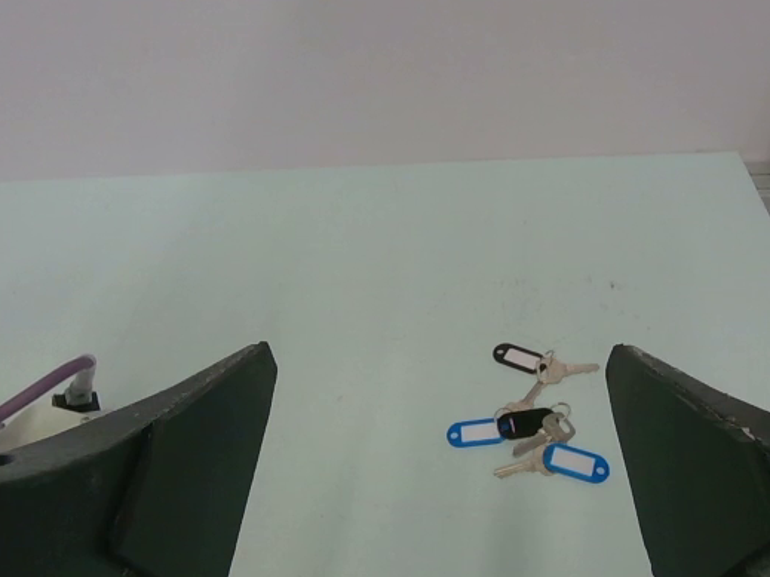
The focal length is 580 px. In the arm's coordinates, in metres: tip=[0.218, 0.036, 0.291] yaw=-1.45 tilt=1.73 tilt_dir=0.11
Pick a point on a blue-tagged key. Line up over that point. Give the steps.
Blue-tagged key: pixel (583, 465)
Spot straight below the gripper: below the picture
Offset right in the picture ≈ 0.067 m
Offset up in the picture ≈ 0.135 m
Picture right, in the arm's axes = (cos(yaw), sin(yaw)) = (cos(-1.45), sin(-1.45)) = (0.121, -0.993)
Picture up, in the arm's axes = (-sin(yaw), cos(yaw)) = (0.993, 0.121)
Move = offset right × picture right + offset up × picture up = 0.067 × (0.121, -0.993) + 0.135 × (0.993, 0.121) = (0.142, -0.050) m
Goal = tip + move = (0.218, 0.036) + (0.142, -0.050) = (0.360, -0.014) m
Length of the move = √(0.142² + (-0.050)²) = 0.151 m
Lined up before moving (within 0.02 m)? 0.151 ≥ 0.02, so no
